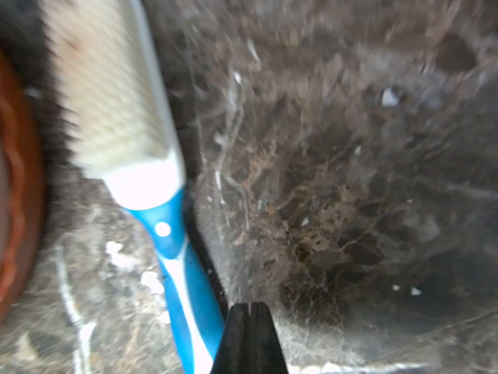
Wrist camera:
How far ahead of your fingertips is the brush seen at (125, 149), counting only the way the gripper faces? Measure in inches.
roughly 1.4 in

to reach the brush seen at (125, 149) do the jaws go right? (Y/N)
N

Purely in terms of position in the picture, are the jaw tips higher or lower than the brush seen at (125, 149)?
lower

